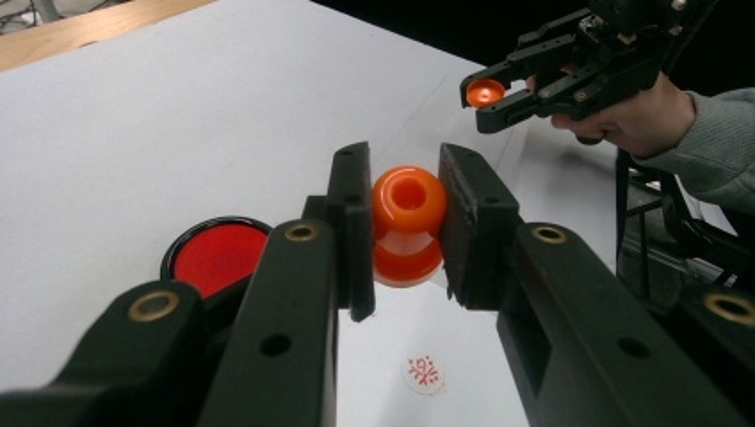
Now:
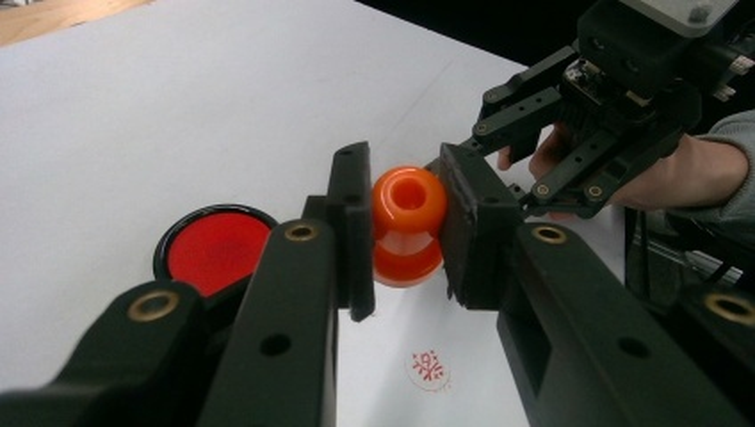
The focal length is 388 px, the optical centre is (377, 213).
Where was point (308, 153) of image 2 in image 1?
[309, 166]
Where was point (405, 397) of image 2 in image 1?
[402, 401]
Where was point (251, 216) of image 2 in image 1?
[255, 228]
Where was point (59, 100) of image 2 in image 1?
[70, 117]
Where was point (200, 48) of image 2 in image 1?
[204, 66]
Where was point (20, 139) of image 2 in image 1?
[34, 155]
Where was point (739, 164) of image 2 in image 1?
moved
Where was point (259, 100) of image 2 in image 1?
[261, 115]
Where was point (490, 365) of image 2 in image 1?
[484, 370]
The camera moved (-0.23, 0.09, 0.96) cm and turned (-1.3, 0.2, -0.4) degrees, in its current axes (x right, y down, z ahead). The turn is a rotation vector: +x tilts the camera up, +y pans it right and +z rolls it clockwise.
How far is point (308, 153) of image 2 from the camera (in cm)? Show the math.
Same point in image 1: (309, 166)
Lens distortion: small
Corrected for the turn = (309, 166) rotated by (1.3, -0.2, 0.4) degrees = (308, 157)
Disparity in y = 157 - 153 = 4 px, too small to triangulate
Depth by eye ~ 28.7 cm
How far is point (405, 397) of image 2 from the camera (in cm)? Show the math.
Same point in image 1: (402, 401)
Lens distortion: small
Corrected for the turn = (402, 401) rotated by (1.3, -0.2, 0.4) degrees = (399, 390)
Disparity in y = 390 - 397 = -7 px, too small to triangulate
Depth by eye ~ 18.5 cm
